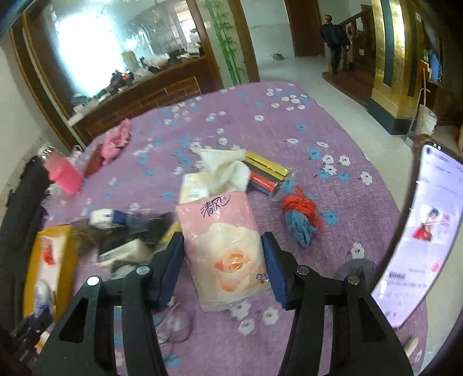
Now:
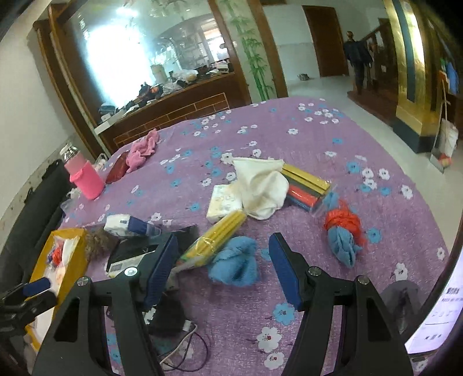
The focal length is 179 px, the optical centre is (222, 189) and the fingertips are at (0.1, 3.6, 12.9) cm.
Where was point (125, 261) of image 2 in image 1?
[111, 251]
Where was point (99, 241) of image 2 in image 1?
[86, 236]
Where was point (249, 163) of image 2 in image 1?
[213, 155]
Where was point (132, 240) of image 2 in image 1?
[116, 231]
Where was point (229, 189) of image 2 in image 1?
[197, 177]
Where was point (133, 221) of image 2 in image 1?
[115, 214]
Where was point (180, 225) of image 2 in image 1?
[156, 213]
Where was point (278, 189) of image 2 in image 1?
[240, 177]
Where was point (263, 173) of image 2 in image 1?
[225, 164]
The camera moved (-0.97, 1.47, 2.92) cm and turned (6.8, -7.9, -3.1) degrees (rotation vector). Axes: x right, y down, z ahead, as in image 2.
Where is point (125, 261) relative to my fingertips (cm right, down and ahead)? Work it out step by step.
Same point in image 1: (111, 251)
Lens distortion: too large to triangulate
Depth: about 17.5 cm
Right of the camera: about -11.4 cm
Down from the camera: about 8.4 cm
Offset = (right, down, depth) - fingertips = (-11.4, 8.4, 17.5) - (0.1, 3.6, 12.9) = (-11.5, 4.8, 4.6) cm
Between the fingers? no
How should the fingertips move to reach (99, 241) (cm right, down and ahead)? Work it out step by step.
Same point in image 1: (86, 236)
Lens distortion: too large to triangulate
Depth: about 24.8 cm
Right of the camera: about -21.3 cm
Down from the camera: about 9.0 cm
Offset = (right, down, depth) - fingertips = (-21.3, 9.0, 24.8) - (0.1, 3.6, 12.9) = (-21.4, 5.4, 11.9) cm
Between the fingers? no
